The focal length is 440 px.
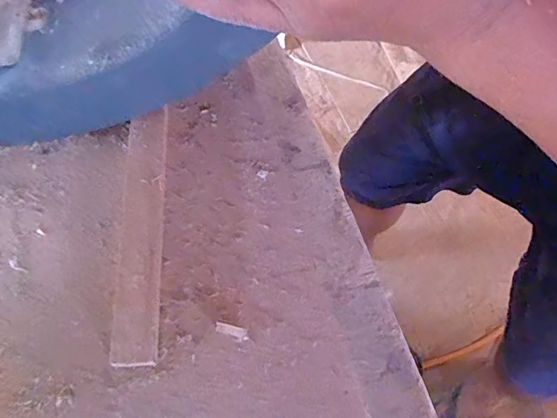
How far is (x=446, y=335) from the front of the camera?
1.10 metres

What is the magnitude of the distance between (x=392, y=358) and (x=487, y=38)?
0.708 feet

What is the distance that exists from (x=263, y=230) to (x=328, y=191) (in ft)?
0.38

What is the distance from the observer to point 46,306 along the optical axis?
0.25 metres

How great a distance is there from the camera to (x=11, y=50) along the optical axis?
0.845 feet

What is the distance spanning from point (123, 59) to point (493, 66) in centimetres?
18.9

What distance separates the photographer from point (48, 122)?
0.905 ft

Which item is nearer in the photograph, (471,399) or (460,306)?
(471,399)

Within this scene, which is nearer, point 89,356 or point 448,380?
point 89,356

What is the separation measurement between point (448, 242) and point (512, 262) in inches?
6.37

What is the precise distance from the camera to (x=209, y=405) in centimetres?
22.5

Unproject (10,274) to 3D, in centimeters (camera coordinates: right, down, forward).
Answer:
(-15.4, 3.7, 25.4)

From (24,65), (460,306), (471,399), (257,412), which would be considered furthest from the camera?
(460,306)

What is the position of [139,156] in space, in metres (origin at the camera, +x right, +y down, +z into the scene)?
(-0.086, -0.033, 0.274)

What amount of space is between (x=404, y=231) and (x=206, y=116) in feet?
3.21

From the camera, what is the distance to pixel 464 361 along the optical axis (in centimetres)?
106.2

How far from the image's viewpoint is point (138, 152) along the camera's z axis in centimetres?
27.5

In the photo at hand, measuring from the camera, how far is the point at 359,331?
0.32 meters

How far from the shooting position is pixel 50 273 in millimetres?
254

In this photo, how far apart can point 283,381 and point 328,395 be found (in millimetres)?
24

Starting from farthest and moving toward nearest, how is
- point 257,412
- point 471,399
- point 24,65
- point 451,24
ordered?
1. point 471,399
2. point 24,65
3. point 257,412
4. point 451,24

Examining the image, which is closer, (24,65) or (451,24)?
(451,24)

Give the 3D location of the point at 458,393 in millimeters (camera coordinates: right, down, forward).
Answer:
(420, 431, 1030)
